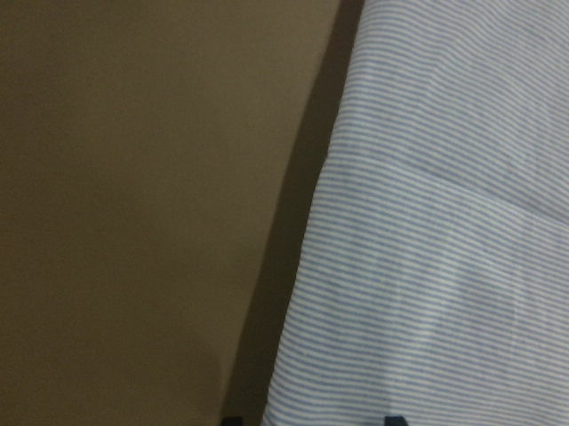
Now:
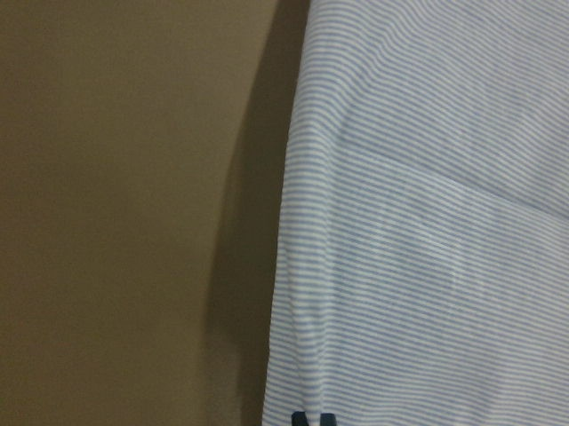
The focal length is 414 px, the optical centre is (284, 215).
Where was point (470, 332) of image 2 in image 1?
[531, 364]
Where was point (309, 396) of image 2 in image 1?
out of view
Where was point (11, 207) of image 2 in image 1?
[60, 231]
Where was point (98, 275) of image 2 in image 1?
[147, 302]
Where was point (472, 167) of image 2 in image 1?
[532, 191]
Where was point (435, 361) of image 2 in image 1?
[495, 395]
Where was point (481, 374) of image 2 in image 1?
[541, 409]
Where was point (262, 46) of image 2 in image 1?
[315, 65]
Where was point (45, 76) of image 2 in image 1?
[97, 97]
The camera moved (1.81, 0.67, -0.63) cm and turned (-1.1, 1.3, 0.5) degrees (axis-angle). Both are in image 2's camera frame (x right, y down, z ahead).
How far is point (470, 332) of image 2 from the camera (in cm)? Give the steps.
Match in image 1: (531, 364)
Lens distortion: small
Without the rotation = (531, 364) rotated by (1.1, -1.3, -0.5) degrees = (518, 351)
Shift in x = 518 − 470 = 48 px
Pixels from centre = 518 − 284 = 234 px
Depth = (focal length × move right − pixels from centre × move ahead) ÷ shift = (414 × 1.81 − 234 × (-0.63)) ÷ 48 = (749.34 − (-147.42)) ÷ 48 = 896.76 ÷ 48 = 18.7 cm
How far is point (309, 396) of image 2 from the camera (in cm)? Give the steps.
Match in image 1: out of view, so can't triangulate
Depth by eye ≈ 14.8 cm
